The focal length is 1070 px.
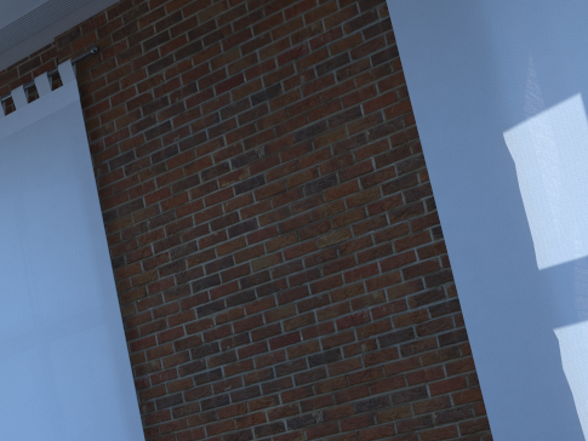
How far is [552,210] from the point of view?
14.6 feet

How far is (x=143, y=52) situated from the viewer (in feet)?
18.9

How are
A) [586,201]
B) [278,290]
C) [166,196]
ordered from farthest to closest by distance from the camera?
[166,196], [278,290], [586,201]

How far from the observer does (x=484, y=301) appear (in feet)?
14.9

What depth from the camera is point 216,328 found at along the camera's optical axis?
17.5 ft

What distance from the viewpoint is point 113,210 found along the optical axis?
18.9ft

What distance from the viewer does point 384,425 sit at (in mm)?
4805

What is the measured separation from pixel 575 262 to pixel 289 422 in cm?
154

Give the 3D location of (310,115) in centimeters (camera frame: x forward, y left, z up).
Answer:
(518, -8, 49)

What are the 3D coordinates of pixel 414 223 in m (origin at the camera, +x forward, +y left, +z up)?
(4.84, -0.53, -0.02)

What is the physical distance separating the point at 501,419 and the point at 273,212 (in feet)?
4.93

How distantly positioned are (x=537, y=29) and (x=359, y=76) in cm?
86

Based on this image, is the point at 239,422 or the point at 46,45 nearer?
the point at 239,422

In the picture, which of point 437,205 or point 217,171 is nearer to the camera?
point 437,205

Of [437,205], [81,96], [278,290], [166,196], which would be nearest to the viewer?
[437,205]

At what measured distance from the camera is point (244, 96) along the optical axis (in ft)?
17.7

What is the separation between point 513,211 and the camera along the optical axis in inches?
179

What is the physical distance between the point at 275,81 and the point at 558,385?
200cm

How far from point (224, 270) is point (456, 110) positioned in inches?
55.1

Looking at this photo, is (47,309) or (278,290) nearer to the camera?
(278,290)

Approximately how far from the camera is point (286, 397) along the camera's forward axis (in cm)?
508

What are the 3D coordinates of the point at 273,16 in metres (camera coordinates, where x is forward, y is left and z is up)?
(5.34, 0.10, 0.98)

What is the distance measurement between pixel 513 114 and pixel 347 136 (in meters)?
0.82
